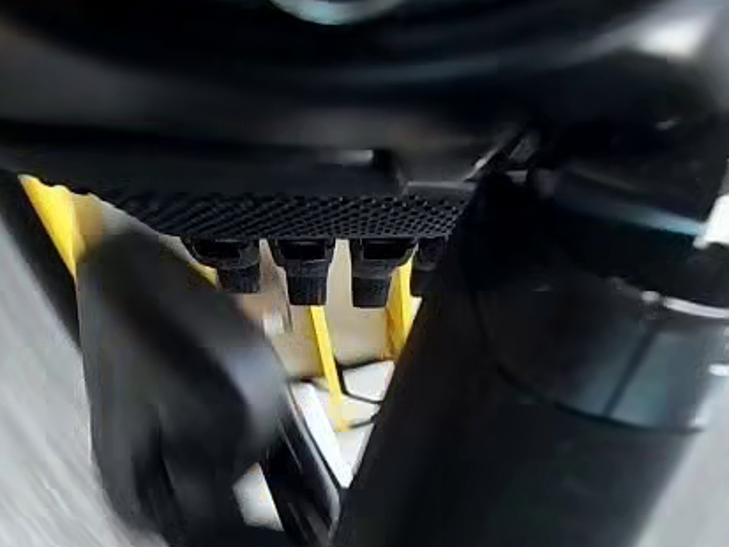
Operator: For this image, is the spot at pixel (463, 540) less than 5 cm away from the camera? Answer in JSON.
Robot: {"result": false}
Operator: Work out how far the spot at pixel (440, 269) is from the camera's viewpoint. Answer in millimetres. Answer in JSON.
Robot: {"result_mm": 78}
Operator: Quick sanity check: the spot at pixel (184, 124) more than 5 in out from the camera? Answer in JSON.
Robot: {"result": false}
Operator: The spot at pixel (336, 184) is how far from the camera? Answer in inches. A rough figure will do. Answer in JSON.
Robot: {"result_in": 3}
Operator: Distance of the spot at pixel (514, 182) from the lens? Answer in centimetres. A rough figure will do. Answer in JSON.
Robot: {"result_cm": 7}
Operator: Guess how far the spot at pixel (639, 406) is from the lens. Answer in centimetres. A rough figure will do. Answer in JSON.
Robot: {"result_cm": 7}
